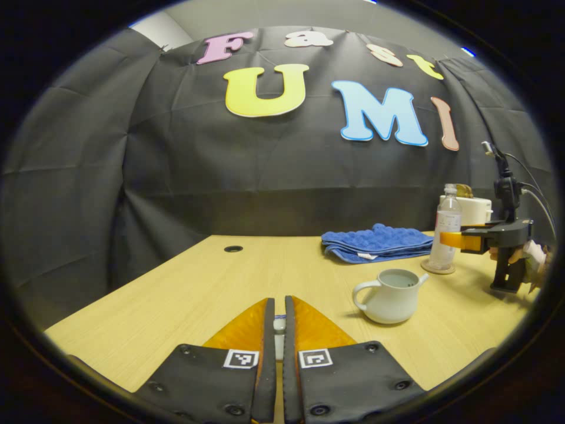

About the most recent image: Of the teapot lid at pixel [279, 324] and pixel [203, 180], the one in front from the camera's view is the teapot lid at pixel [279, 324].
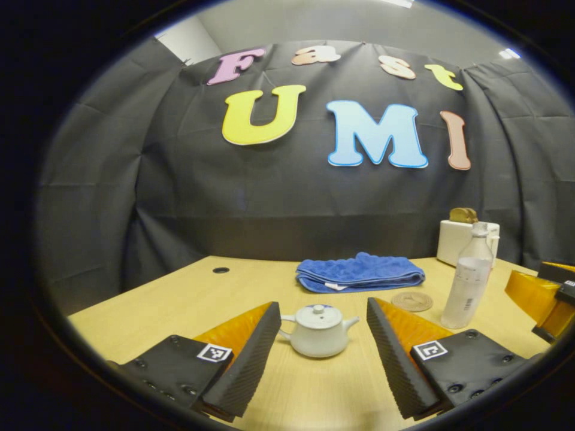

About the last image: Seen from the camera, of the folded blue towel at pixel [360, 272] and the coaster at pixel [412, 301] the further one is the folded blue towel.
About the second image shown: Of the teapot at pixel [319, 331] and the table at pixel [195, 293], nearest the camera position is the teapot.
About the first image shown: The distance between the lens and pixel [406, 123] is 0.560m.
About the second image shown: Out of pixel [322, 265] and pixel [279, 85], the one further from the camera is pixel [279, 85].
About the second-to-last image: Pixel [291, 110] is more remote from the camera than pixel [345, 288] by 0.283m.
